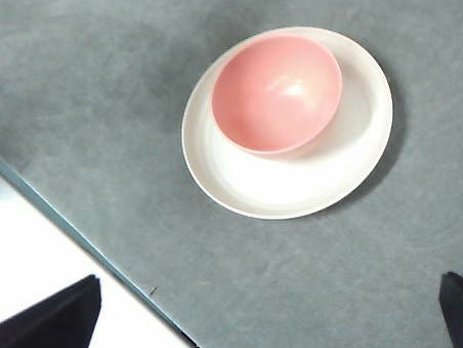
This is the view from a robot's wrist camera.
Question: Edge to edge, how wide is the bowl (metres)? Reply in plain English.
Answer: Just about 0.119 metres.

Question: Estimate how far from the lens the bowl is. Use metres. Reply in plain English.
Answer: It's roughly 0.461 metres from the lens.

